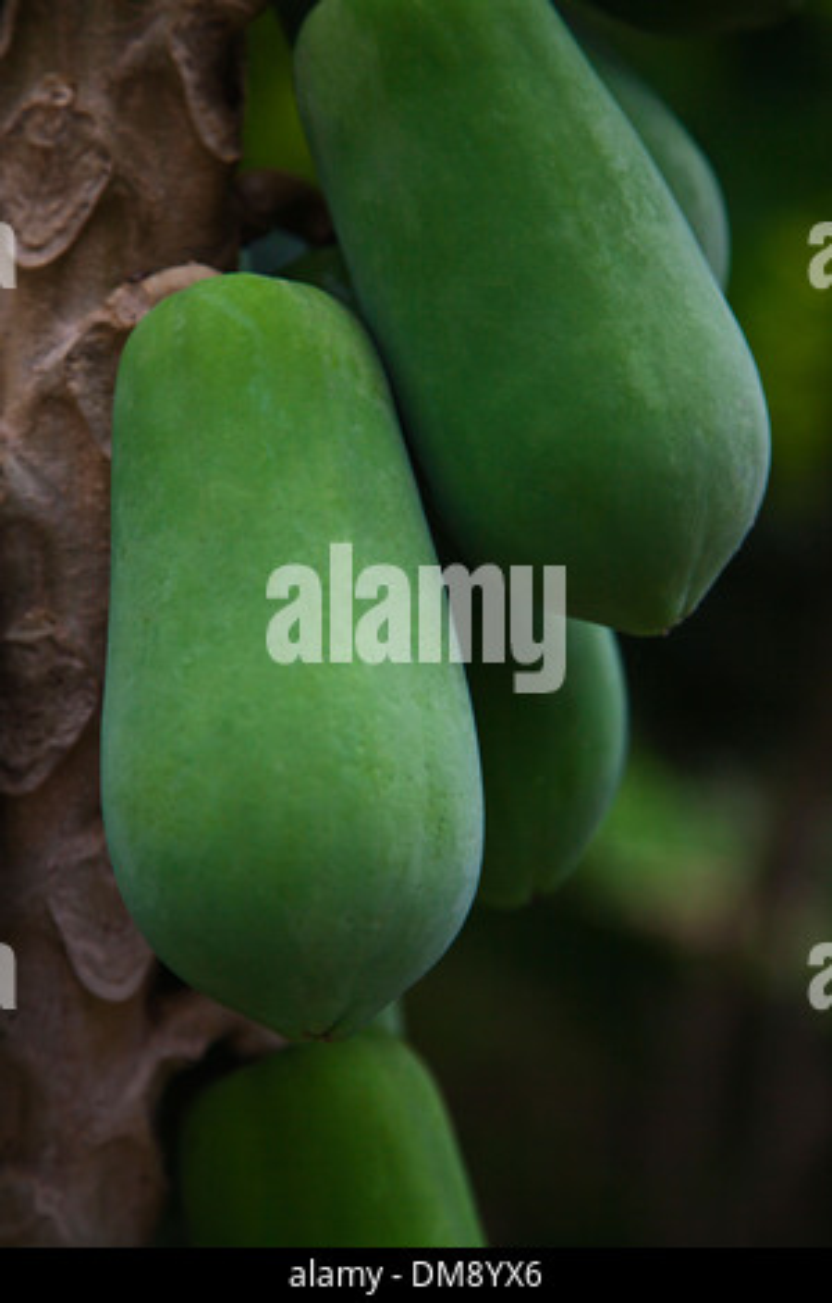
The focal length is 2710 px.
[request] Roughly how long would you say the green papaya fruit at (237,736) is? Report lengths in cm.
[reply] 24.5
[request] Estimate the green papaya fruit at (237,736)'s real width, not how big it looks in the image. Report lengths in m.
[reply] 0.112
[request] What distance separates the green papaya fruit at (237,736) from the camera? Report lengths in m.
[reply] 0.849
